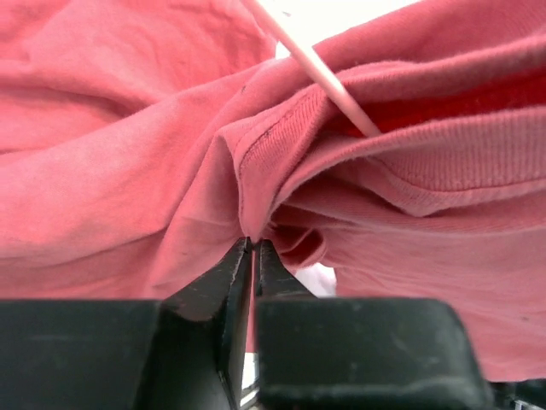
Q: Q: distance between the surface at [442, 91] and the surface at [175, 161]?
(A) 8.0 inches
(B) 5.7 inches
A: (B) 5.7 inches
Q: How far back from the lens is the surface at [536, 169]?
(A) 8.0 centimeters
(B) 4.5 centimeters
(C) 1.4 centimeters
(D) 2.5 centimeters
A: (A) 8.0 centimeters
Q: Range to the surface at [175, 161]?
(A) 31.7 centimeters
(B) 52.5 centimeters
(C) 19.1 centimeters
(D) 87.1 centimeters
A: (C) 19.1 centimeters
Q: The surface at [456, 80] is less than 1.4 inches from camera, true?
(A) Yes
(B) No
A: (B) No
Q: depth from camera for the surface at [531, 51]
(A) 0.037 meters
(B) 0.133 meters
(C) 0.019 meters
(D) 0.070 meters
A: (D) 0.070 meters
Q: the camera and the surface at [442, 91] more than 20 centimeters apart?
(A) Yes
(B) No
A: (B) No
